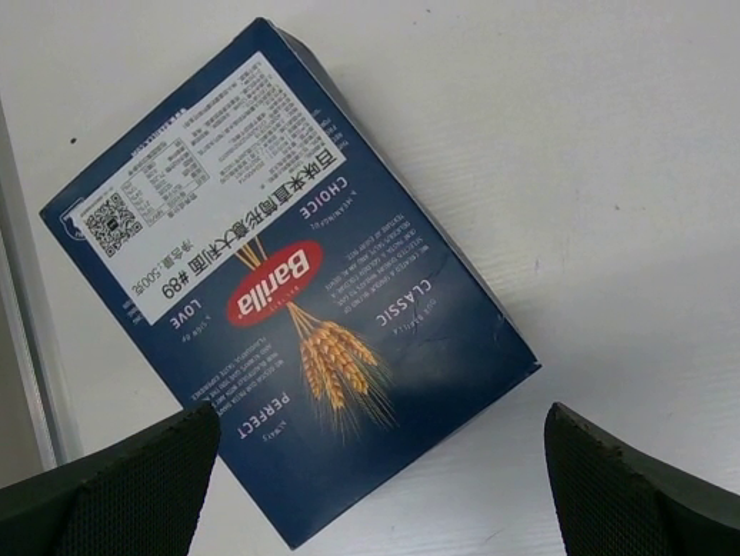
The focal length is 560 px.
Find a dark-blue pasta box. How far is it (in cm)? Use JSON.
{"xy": [293, 286], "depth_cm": 24.1}
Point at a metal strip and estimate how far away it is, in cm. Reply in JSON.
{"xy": [7, 286], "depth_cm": 36.0}
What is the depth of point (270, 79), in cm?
24.3
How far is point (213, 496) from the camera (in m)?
0.332
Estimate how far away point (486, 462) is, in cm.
30.9
